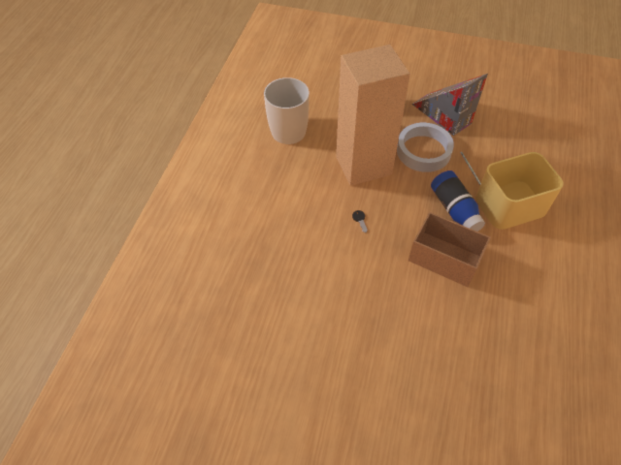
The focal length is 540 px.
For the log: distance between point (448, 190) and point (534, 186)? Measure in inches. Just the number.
6.1
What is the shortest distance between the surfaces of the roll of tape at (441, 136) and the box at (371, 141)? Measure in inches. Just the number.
1.1
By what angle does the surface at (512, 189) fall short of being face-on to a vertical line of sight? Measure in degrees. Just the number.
1
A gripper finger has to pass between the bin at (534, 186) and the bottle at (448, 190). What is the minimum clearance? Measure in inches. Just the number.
0.7
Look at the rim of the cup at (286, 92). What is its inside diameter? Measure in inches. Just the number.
2.8
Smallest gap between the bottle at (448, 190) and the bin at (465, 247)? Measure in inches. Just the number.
0.7
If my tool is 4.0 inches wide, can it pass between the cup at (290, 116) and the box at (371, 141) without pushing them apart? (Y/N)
N
